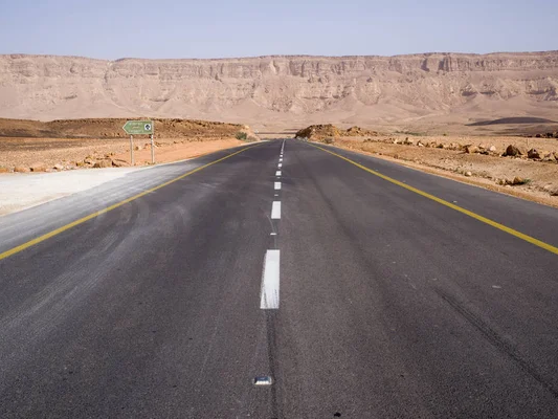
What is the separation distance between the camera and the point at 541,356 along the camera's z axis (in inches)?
156

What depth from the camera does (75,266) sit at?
650 cm

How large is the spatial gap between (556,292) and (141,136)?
77.7 meters

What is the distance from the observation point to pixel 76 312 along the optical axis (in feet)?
16.1

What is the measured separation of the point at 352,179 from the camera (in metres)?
17.2

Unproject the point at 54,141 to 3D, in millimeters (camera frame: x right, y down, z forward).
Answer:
(-24077, -7256, 58601)

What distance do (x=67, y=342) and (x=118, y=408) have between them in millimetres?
1198

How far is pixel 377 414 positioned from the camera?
10.5ft

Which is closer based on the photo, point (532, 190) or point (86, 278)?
point (86, 278)

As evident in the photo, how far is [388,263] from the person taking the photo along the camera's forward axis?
260 inches

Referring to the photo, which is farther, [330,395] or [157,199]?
[157,199]

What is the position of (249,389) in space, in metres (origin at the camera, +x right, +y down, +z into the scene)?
(-0.19, 1.15, 3.49)

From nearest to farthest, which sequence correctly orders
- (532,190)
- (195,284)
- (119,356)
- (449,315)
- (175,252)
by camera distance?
1. (119,356)
2. (449,315)
3. (195,284)
4. (175,252)
5. (532,190)

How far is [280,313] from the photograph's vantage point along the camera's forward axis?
190 inches

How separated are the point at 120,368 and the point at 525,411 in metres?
2.62

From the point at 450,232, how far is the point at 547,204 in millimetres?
5254

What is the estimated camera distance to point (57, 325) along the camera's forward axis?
4600mm

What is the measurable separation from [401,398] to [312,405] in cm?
56

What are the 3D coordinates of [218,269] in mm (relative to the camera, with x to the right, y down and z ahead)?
(-700, 694, 6288)

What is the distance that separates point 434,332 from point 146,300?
8.75 feet

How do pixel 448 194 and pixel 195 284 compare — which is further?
pixel 448 194

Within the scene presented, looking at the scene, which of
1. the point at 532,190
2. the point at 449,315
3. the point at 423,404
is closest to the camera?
the point at 423,404

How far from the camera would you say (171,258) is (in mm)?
6870
